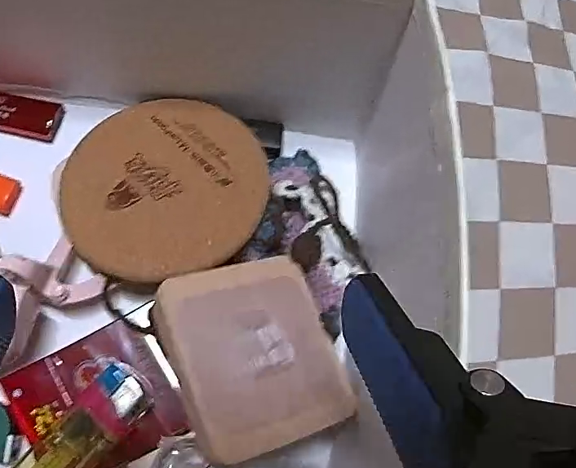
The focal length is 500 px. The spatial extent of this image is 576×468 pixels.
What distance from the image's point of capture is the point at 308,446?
19.7cm

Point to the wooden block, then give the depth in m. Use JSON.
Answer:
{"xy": [254, 357], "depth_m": 0.185}

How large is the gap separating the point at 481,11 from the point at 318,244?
0.745ft

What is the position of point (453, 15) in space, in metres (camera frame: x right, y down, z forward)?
(0.120, -0.143, 0.311)

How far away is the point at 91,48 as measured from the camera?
0.210 meters

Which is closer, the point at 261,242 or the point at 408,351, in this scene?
the point at 408,351

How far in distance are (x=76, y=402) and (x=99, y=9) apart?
163mm

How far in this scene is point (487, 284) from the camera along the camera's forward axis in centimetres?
25.4

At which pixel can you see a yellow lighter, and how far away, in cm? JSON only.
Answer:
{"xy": [63, 459], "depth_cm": 17.0}

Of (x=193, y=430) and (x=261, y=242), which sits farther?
(x=261, y=242)

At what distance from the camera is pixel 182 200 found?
0.704ft

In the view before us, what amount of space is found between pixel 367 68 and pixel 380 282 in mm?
127

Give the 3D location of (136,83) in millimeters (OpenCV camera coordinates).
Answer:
(-75, -75, 235)

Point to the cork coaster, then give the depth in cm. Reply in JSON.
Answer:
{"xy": [165, 189], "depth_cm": 21.7}

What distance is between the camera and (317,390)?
189 millimetres

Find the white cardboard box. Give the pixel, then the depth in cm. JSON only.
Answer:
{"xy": [111, 11], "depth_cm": 18.7}

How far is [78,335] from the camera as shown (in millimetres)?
212

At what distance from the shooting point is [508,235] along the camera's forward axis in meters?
0.264

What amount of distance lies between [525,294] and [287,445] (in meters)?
0.151

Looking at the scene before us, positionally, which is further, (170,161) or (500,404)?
(170,161)

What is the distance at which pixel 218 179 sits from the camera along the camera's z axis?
220mm
